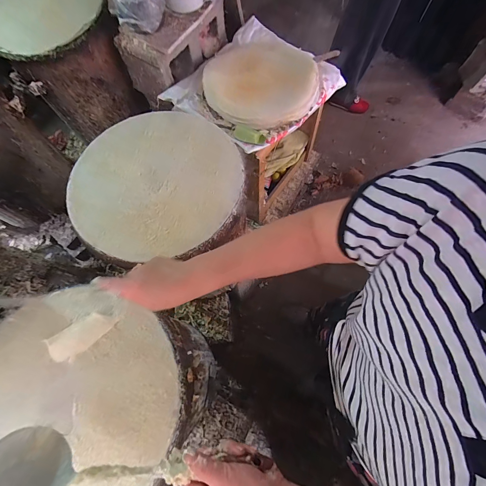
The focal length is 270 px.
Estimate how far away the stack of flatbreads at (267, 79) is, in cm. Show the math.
Edge pixels: (202, 84), (319, 84)
Physical size ≈ 39.4 cm
Size in pixels = 319 - 202 = 117 px
Depth = focal length × physical size / size in pixels = 270 × 39.4 / 117 = 90.9 cm
